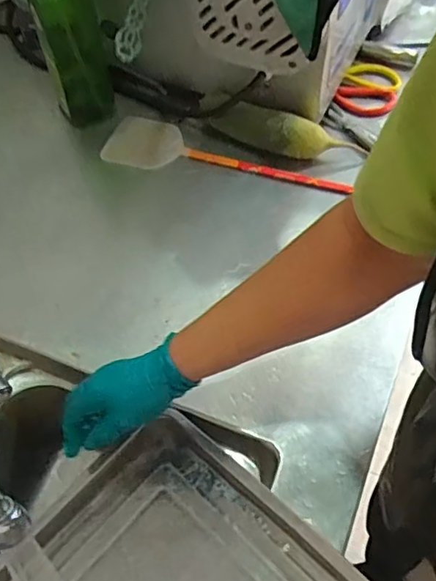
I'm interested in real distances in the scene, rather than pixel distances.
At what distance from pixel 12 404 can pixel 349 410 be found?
0.395 m

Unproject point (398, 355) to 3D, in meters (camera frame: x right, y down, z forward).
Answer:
(0.211, 0.077, 0.657)

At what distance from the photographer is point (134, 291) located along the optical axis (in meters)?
0.720

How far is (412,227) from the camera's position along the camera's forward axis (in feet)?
1.092

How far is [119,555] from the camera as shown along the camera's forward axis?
0.583 metres

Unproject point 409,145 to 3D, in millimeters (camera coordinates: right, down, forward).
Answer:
(99, -75, 298)

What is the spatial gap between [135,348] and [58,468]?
0.783ft

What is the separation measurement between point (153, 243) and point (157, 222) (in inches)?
1.52

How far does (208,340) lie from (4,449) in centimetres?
33.8

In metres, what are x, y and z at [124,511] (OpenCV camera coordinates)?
(-0.103, 0.246, 0.610)

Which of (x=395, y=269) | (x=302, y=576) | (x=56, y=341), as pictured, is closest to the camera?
(x=395, y=269)

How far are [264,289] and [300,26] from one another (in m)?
0.325

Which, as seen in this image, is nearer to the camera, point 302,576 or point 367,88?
point 302,576

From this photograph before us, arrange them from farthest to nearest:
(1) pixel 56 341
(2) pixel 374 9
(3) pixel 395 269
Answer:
(2) pixel 374 9
(1) pixel 56 341
(3) pixel 395 269

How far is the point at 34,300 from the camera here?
71.0cm

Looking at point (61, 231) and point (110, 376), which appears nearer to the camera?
point (110, 376)

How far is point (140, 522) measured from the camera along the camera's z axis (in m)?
0.598

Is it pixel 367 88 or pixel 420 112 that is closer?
pixel 420 112

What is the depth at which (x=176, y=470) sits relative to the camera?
24.30 inches

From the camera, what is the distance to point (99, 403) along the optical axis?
0.546 meters

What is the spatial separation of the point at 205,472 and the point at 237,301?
214 mm

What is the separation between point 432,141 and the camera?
283 millimetres

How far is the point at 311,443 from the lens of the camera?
60.8cm
